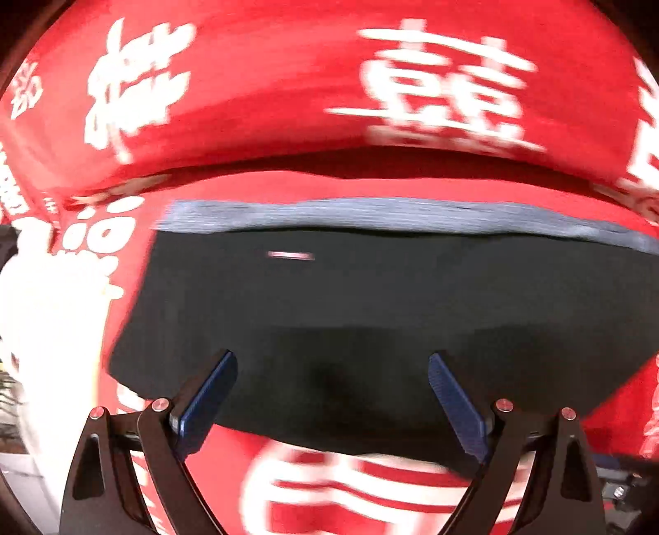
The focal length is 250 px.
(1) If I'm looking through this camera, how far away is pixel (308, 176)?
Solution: Roughly 24.3 centimetres.
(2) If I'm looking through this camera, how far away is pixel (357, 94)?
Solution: Roughly 17.1 centimetres.
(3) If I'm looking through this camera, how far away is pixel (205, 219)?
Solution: Roughly 24.1 centimetres.
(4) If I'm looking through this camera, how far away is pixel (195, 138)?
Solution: Roughly 20.7 centimetres.
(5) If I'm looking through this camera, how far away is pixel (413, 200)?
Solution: Roughly 19.6 centimetres.
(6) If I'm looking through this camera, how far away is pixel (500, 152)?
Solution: Roughly 18.9 centimetres.
